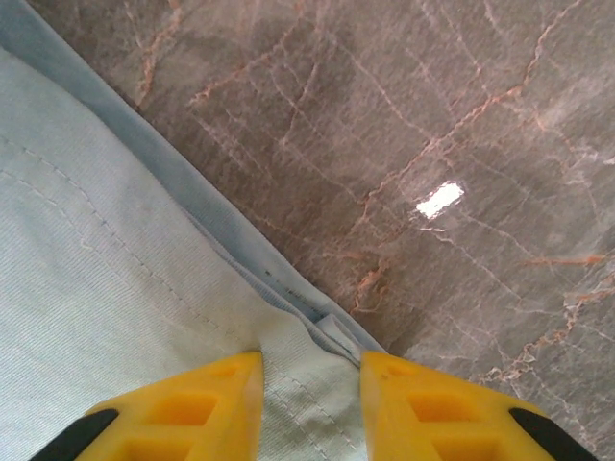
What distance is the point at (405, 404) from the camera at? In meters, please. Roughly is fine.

0.07 m.

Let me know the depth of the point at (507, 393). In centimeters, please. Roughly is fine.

11 cm.

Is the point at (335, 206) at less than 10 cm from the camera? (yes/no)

Yes.

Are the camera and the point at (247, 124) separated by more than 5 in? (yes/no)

No.

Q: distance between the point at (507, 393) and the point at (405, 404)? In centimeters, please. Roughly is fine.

6 cm.

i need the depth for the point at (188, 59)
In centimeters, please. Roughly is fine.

7 cm.

